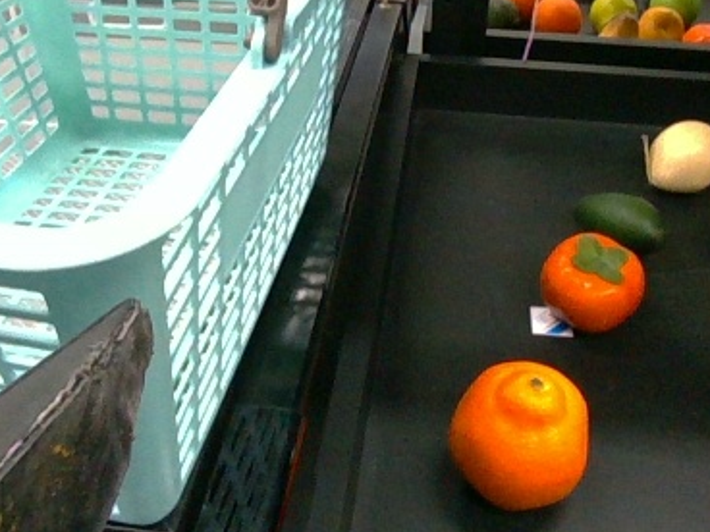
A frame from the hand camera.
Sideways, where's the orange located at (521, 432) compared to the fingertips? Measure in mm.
77 right
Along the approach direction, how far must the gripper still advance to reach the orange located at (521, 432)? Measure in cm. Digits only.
26.0
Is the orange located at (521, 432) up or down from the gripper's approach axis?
down
